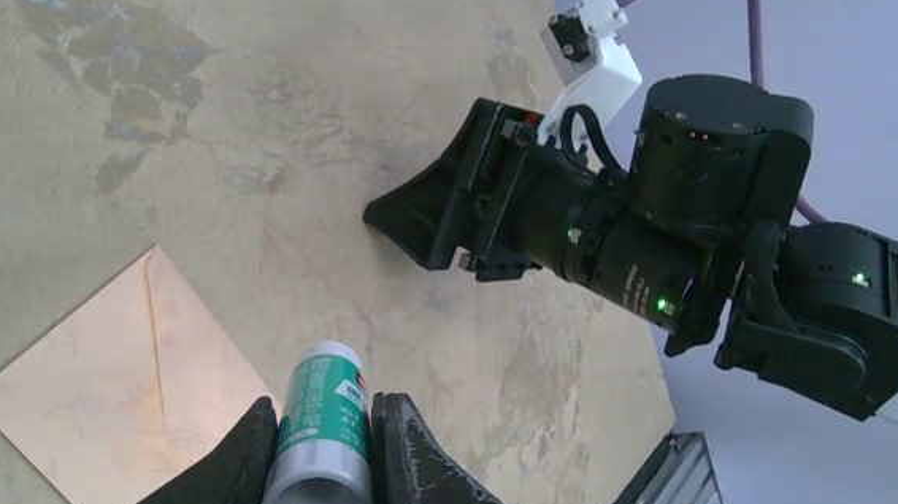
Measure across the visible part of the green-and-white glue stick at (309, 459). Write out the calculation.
Physical size ~ 1.5 cm
Opposite edges: (275, 459), (368, 459)
Apparent size = 368 - 275 = 93 px
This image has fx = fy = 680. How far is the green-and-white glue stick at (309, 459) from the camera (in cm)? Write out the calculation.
Distance from the camera = focal length * physical size / apparent size = 680 * 1.5 / 93 = 11.0 cm
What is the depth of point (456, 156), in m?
0.394
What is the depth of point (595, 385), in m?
0.651
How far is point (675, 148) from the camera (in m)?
0.290
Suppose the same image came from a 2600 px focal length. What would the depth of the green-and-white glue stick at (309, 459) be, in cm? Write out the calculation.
Distance from the camera = focal length * physical size / apparent size = 2600 * 1.5 / 93 = 41.9 cm
